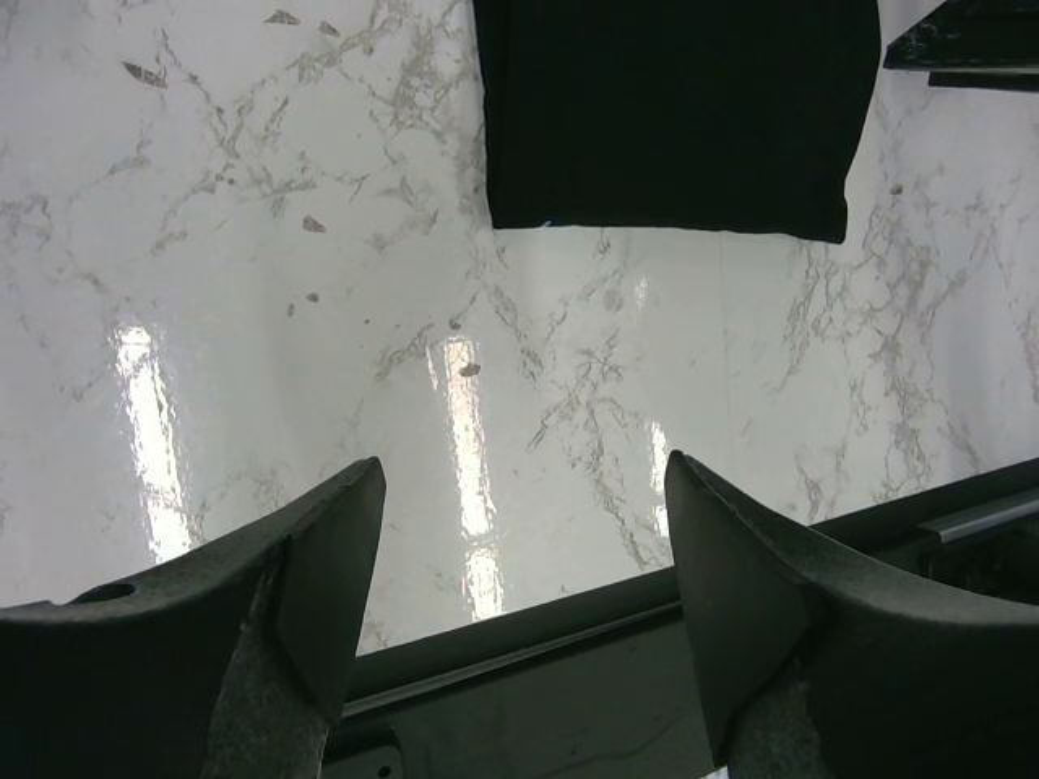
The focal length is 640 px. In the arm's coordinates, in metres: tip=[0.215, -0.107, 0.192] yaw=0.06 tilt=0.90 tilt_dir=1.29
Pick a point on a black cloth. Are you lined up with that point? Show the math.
Black cloth: at (705, 114)
Going straight down, the gripper lands at: (383, 413)
Gap right in the picture ≈ 0.185 m
Gap up in the picture ≈ 0.169 m
Picture right, in the arm's axes = (cos(yaw), sin(yaw)) = (cos(0.06), sin(0.06)) = (0.998, 0.060)
Picture up, in the arm's axes = (-sin(yaw), cos(yaw)) = (-0.060, 0.998)
Move = gap right × picture right + gap up × picture up = 0.185 × (0.998, 0.060) + 0.169 × (-0.060, 0.998) = (0.174, 0.180) m
Goal = tip + move = (0.215, -0.107) + (0.174, 0.180) = (0.389, 0.073) m
Length of the move = √(0.174² + 0.180²) = 0.250 m
Lined up (within 0.02 m)? 0.250 ≥ 0.02, so no
